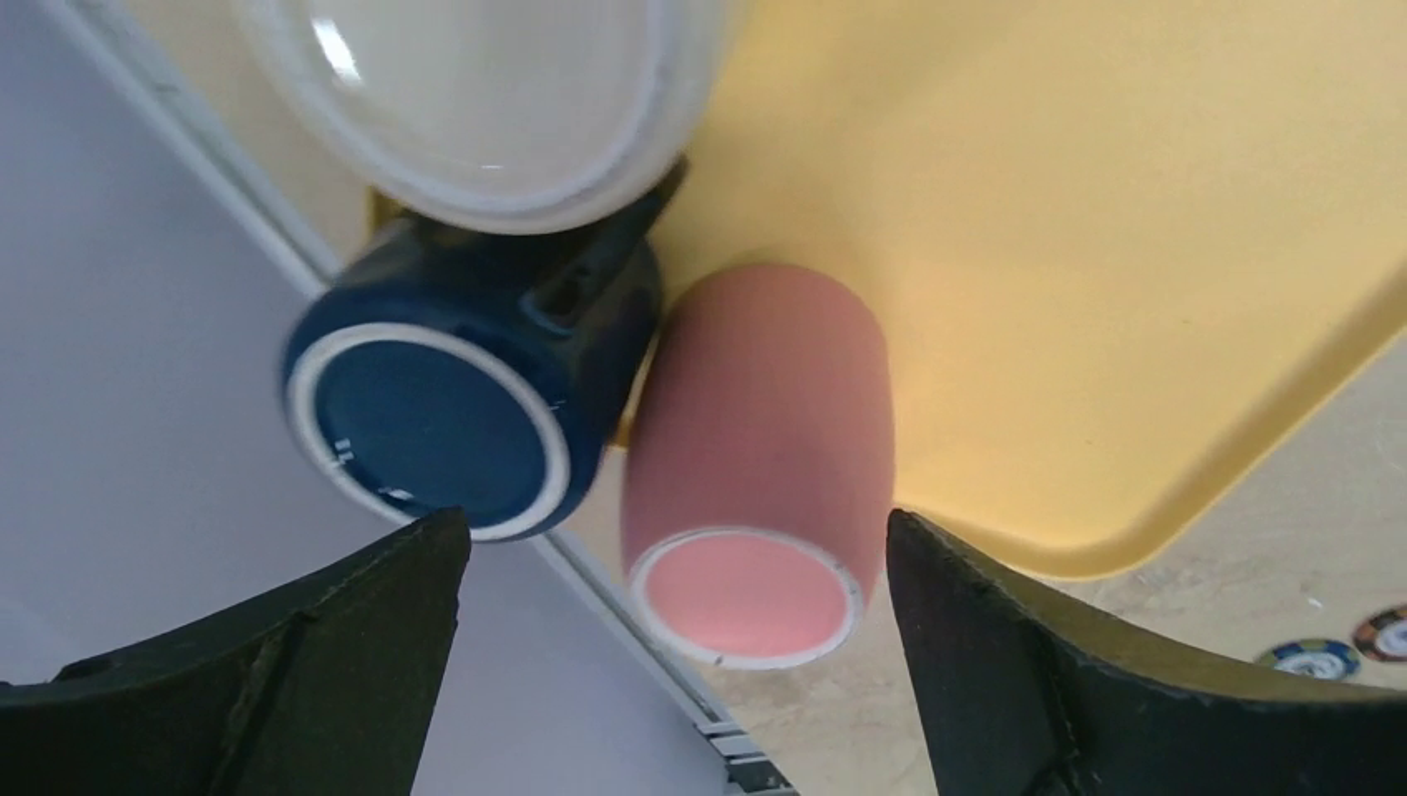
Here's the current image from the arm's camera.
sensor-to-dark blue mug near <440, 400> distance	0.167 meters
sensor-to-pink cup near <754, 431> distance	0.171 meters
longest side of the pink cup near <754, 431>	0.118 meters
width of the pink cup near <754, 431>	0.070 meters
